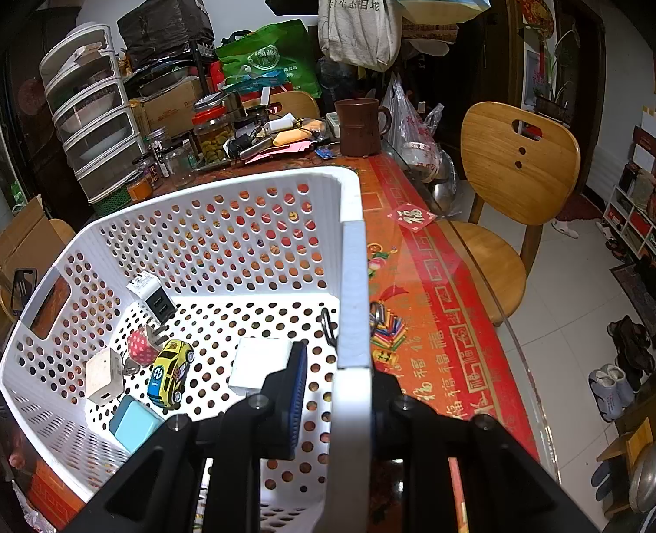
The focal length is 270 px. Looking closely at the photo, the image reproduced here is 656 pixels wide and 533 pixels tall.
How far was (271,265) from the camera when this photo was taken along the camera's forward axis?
0.239m

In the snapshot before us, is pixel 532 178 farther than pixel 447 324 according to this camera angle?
Yes

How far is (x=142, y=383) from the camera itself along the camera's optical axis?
196 mm

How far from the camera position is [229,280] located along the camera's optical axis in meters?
0.254

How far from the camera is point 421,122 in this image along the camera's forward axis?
0.716 meters

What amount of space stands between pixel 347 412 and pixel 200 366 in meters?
0.196

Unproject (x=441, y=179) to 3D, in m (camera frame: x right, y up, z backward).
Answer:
(0.404, 0.316, -0.858)

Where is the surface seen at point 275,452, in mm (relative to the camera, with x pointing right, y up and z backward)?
(-16, -55, -64)

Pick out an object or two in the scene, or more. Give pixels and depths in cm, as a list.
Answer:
- toy car [171,372]: 18.4 cm
- basket [353,261]: 10.4 cm

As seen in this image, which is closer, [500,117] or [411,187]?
[411,187]

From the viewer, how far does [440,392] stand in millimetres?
178

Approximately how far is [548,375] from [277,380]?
4.199 ft

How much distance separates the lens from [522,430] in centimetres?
13.7

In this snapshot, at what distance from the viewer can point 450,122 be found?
2.623ft

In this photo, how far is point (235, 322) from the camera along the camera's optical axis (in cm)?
24.0

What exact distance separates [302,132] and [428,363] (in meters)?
0.567

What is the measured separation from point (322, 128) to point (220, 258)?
49.7 cm

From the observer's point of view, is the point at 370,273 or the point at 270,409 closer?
the point at 270,409
